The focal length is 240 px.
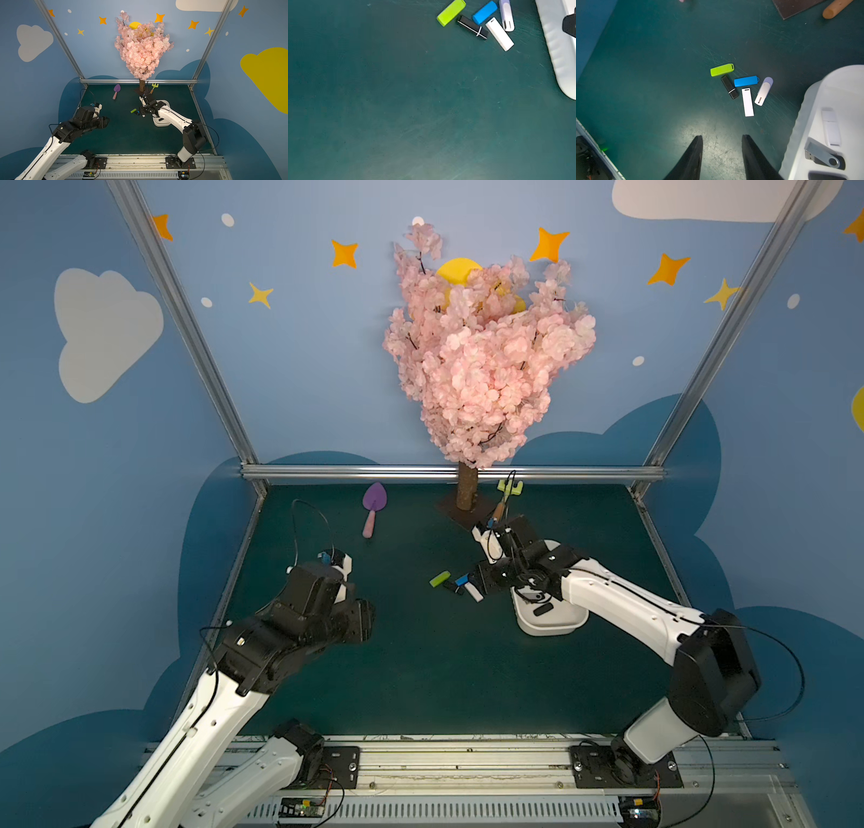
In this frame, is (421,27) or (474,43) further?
(474,43)

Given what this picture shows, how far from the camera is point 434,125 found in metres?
0.343

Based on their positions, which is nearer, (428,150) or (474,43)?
(428,150)

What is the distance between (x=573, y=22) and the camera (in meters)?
0.244

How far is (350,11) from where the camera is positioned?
0.322 metres

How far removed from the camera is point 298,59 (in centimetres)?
29.5

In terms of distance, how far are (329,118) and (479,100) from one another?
0.216m

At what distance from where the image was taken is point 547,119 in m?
0.406

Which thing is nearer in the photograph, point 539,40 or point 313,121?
point 313,121

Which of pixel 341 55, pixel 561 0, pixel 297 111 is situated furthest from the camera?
pixel 561 0

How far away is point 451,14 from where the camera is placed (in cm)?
36.6

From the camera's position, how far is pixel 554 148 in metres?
0.403

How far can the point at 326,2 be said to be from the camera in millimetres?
313

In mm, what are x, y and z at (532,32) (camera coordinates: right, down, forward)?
(179, -98, 420)

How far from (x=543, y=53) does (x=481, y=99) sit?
0.152 m

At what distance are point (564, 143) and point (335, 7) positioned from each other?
41.3cm

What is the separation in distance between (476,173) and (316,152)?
217 mm

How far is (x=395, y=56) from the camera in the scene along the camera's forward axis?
33.6 centimetres

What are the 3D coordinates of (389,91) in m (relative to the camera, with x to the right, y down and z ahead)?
(-0.059, 0.001, 0.327)

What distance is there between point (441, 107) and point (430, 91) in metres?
0.027

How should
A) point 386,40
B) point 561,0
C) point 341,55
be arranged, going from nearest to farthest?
point 341,55
point 386,40
point 561,0

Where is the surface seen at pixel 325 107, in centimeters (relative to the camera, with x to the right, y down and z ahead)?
(-13.5, 1.9, 30.0)

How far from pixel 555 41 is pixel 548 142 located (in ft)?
0.520
